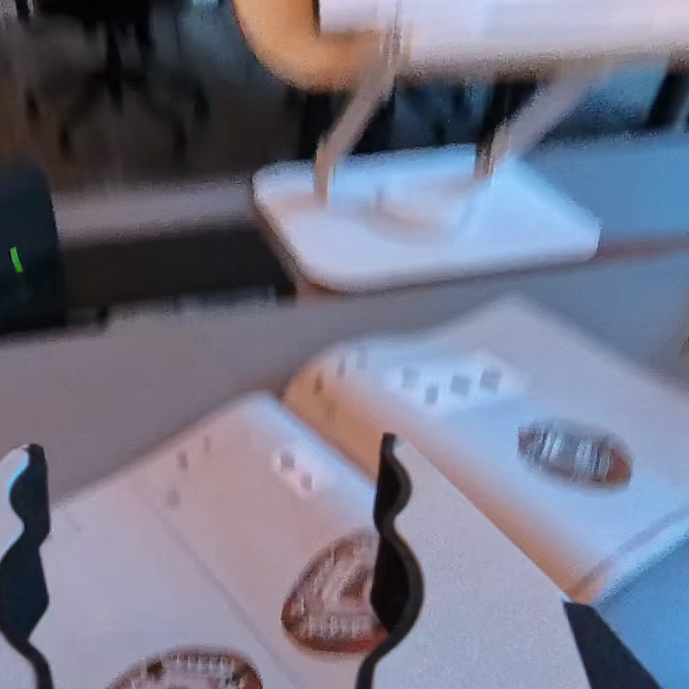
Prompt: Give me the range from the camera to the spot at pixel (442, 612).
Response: The camera is 8.7 centimeters from the spot at pixel (442, 612).

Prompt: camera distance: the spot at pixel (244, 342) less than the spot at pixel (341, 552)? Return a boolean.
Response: False

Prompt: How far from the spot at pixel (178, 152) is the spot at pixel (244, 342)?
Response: ~224.7 centimeters

